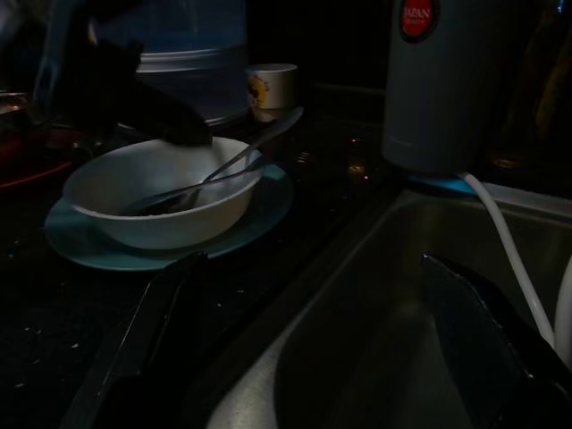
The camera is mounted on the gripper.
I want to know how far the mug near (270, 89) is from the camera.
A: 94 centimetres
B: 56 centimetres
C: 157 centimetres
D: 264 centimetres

B

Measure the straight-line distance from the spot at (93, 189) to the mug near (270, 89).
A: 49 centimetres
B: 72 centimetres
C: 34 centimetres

C

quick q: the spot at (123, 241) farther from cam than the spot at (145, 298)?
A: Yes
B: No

A

